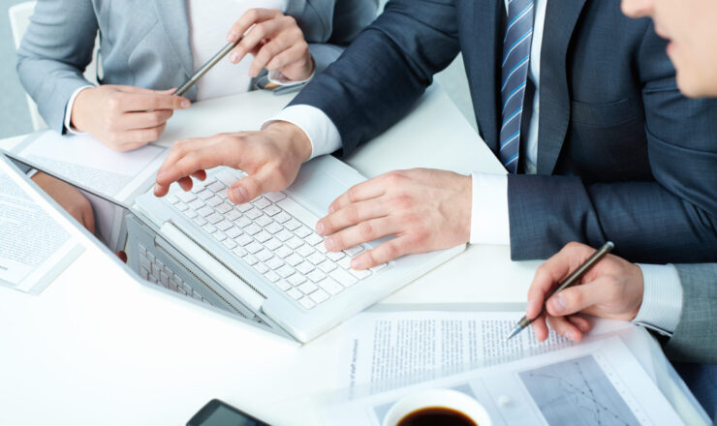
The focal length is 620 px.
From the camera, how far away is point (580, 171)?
1.05 meters

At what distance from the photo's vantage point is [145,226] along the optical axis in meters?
0.85

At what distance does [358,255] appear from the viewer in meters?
0.81

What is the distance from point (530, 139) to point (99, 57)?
3.04ft

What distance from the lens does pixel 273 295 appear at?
743mm

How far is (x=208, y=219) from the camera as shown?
2.84ft

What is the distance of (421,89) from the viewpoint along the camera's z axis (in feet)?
3.84

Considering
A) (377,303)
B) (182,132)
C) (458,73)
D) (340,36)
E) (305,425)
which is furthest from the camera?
(458,73)

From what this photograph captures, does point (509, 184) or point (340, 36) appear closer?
point (509, 184)

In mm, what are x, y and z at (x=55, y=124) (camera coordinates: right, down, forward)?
(-529, -155, 1081)

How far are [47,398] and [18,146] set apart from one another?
554 mm

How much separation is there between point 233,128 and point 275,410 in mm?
606

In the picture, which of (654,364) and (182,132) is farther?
(182,132)

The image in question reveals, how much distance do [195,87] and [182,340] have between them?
616mm

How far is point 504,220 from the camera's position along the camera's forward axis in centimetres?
84

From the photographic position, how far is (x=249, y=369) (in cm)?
68

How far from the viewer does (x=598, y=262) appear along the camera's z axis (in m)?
0.74

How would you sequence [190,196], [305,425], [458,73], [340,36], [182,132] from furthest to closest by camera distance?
[458,73]
[340,36]
[182,132]
[190,196]
[305,425]

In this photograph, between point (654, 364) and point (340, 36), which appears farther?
point (340, 36)

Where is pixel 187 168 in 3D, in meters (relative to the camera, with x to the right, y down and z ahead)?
(-0.24, -0.06, 0.87)

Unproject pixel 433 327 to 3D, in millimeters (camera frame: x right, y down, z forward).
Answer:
(86, 132, 711)

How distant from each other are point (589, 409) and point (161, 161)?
2.45 ft

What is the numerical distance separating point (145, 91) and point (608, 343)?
0.84 meters
